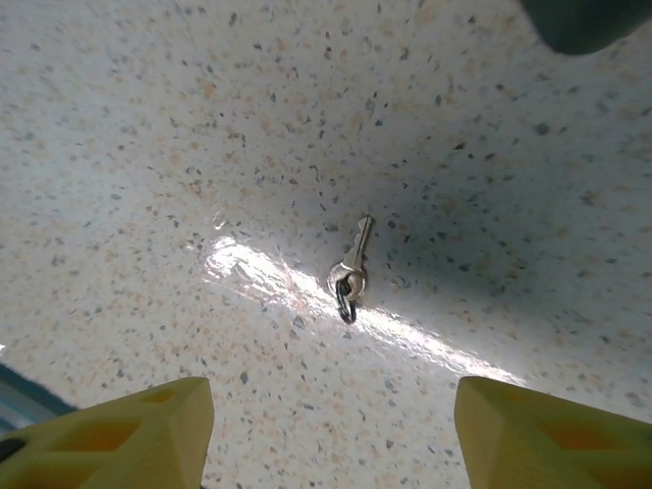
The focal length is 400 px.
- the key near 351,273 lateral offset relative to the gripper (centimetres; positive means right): 0.7
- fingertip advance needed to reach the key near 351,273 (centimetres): 5.2
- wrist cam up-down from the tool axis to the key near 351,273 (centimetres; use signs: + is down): -0.3
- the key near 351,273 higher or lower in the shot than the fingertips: higher
